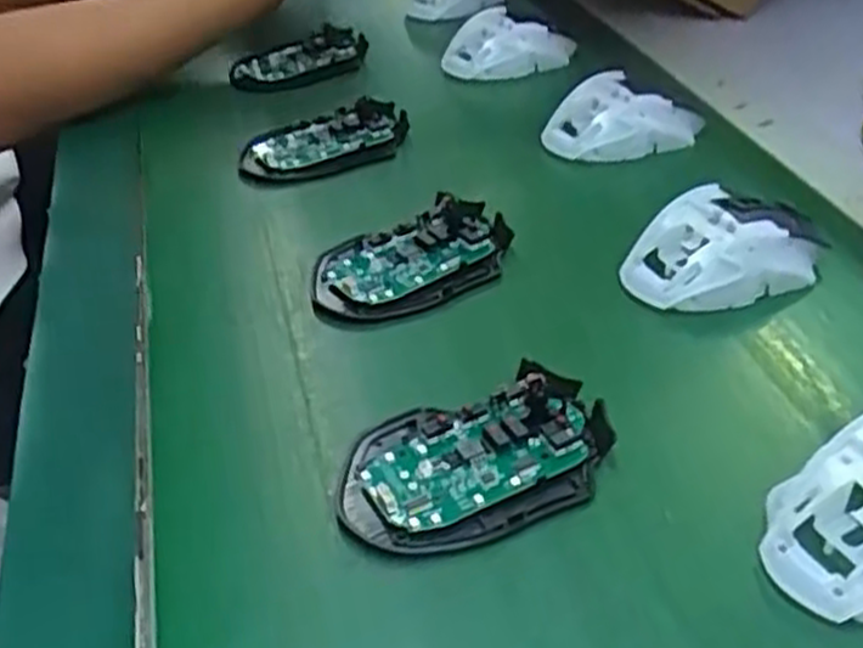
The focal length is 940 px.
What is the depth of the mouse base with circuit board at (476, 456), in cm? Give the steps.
Edges: (341, 525), (605, 405)
True size ≈ 11.9 cm
Size in the image = √((605 − 341)² + (525 − 405)²) = 290 px
Depth = focal length × true size ÷ size in the image = 940 × 11.9 ÷ 290 = 38.6 cm
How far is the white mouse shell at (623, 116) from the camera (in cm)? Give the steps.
Edges: (546, 124), (704, 124)
True size ≈ 10.6 cm
Size in the image = 704 − 546 = 158 px
Depth = focal length × true size ÷ size in the image = 940 × 10.6 ÷ 158 = 63.1 cm
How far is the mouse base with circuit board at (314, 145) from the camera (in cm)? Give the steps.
Edges: (238, 168), (408, 119)
True size ≈ 11.8 cm
Size in the image = √((408 − 238)² + (168 − 119)²) = 177 px
Depth = focal length × true size ÷ size in the image = 940 × 11.8 ÷ 177 = 62.7 cm
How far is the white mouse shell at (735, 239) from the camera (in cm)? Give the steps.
Edges: (632, 246), (825, 246)
True size ≈ 10.2 cm
Size in the image = 825 − 632 = 193 px
Depth = focal length × true size ÷ size in the image = 940 × 10.2 ÷ 193 = 49.7 cm
